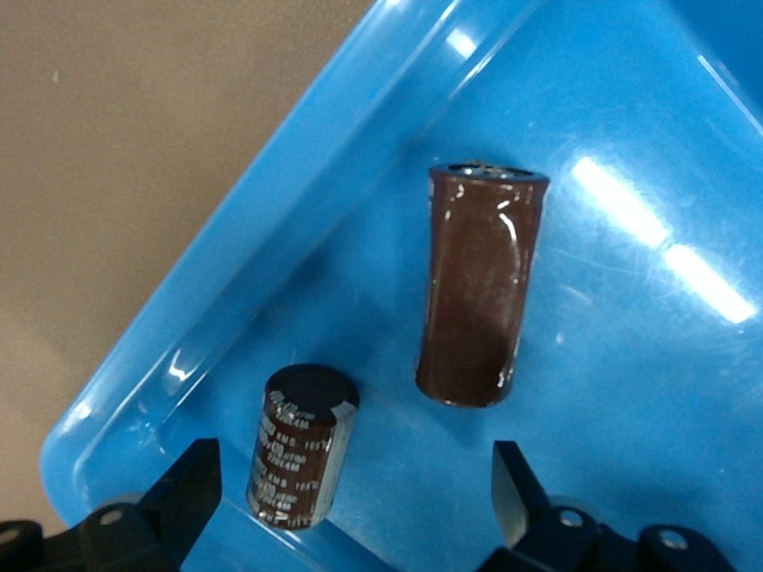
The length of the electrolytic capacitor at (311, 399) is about 2.0 inches.
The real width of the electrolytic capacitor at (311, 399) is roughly 1.0 inches.
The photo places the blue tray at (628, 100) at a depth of 4.6 inches.
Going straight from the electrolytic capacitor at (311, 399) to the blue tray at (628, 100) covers 4.7 inches.
